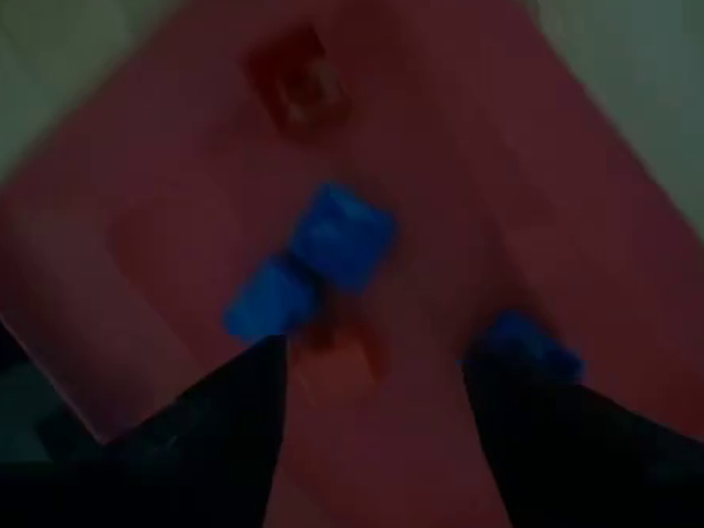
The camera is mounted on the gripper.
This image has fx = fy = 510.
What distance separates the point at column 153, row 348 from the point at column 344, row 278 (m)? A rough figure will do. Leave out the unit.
0.10
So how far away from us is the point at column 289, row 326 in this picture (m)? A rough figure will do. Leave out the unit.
0.19
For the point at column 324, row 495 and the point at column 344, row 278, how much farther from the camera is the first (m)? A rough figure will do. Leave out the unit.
0.04
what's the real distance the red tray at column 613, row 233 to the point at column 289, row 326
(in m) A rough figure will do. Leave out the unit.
0.13
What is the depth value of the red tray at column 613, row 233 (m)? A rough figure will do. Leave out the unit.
0.21
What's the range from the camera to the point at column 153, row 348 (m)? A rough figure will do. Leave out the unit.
0.23
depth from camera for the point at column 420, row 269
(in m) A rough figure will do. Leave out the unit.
0.22
